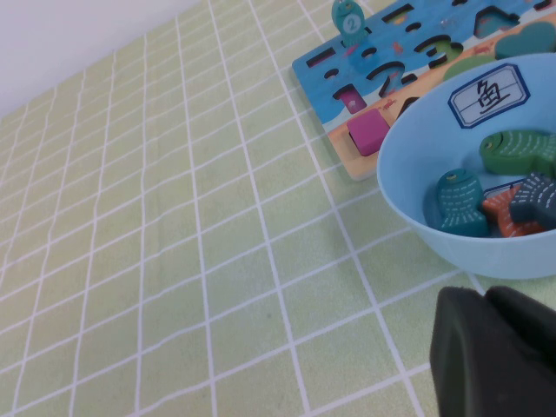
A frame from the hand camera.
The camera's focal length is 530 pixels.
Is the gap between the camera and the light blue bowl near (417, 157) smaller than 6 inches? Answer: Nope.
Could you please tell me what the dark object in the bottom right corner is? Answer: Part of the gripper
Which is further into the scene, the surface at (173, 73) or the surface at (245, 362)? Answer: The surface at (173, 73).
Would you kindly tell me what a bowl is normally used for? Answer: A bowl is normally used for holding food or other small items.
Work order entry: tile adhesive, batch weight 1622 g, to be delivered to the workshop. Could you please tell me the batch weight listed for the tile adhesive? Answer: 1622 g
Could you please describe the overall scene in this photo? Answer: A light blue bowl holding several small dark green, reddish and dark grey pieces sits on a pale tiled surface. Behind it lies a colorful board with shaped cutouts, with a teal piece and a pinkish-red piece on it. Part of a dark gripper shows in the lower right corner.
